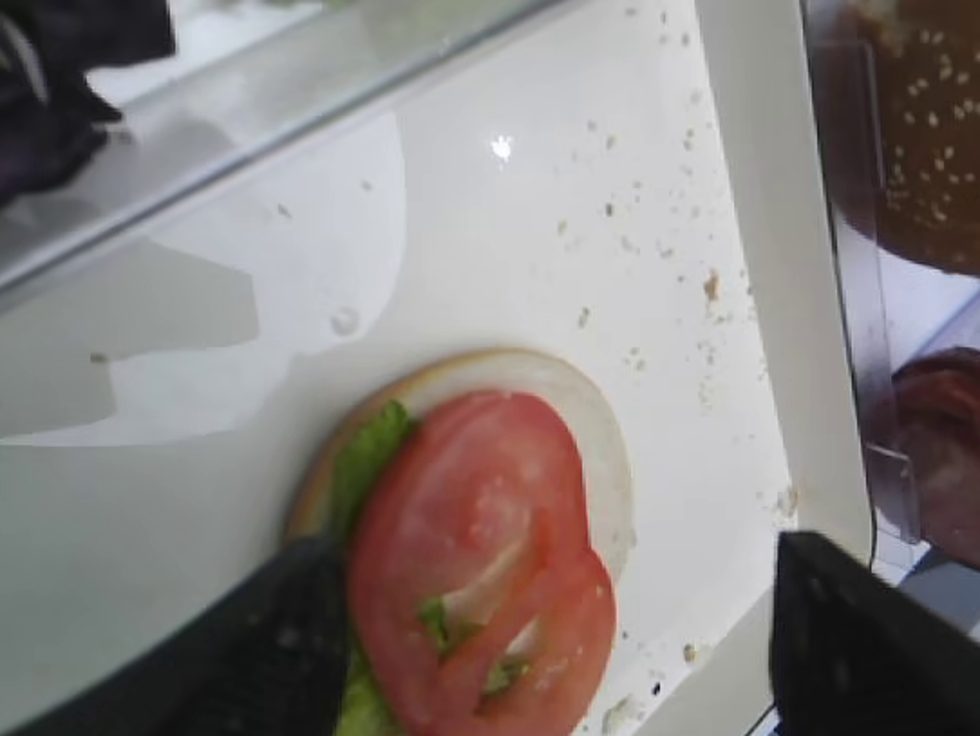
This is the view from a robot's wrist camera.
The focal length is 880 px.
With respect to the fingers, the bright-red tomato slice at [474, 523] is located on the left.
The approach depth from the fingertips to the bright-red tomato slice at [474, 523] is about 51 millimeters.
